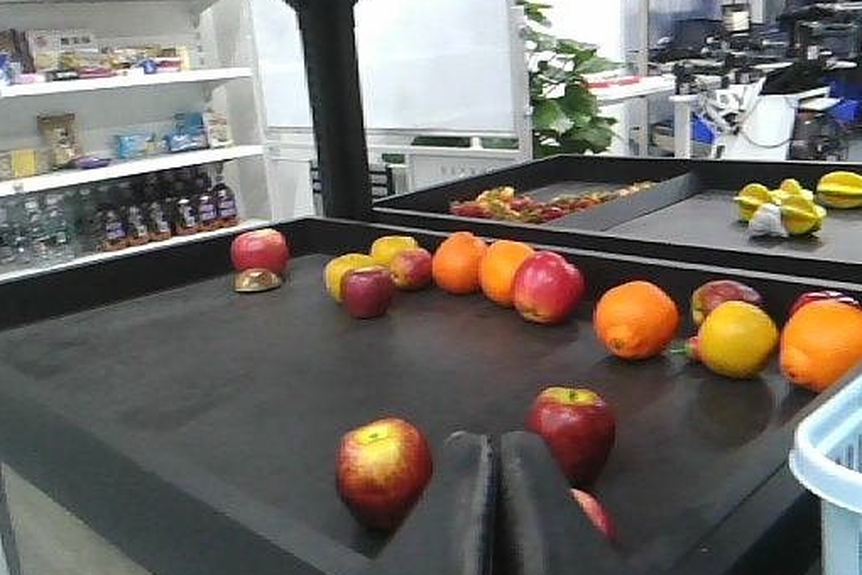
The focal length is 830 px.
[request] I'm about to grab the red apple seen at <548, 283>. How wide is it? Reply in plain English.
[reply] Just about 0.090 metres.
[request] Width of the darker apple seen at <367, 286> please. Reply in plain English.
[reply] It's about 0.075 metres across.
